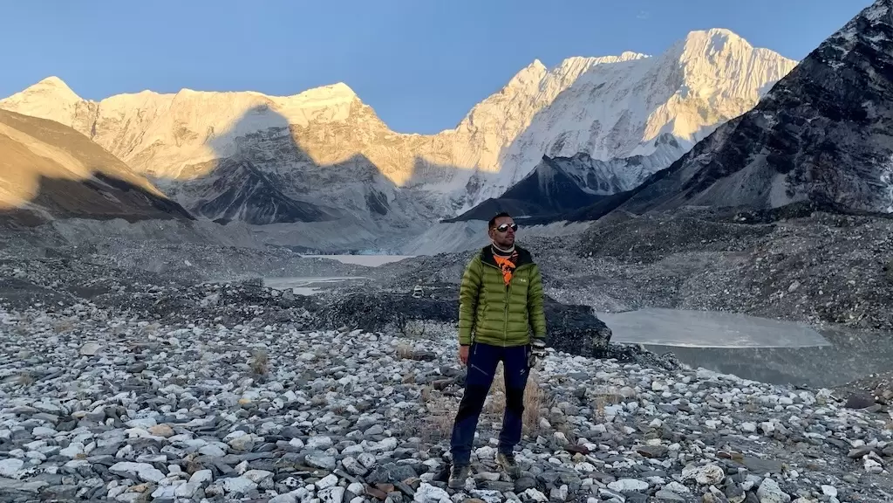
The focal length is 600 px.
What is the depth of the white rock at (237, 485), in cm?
407.4
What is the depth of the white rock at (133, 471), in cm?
415.6
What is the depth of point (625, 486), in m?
4.45
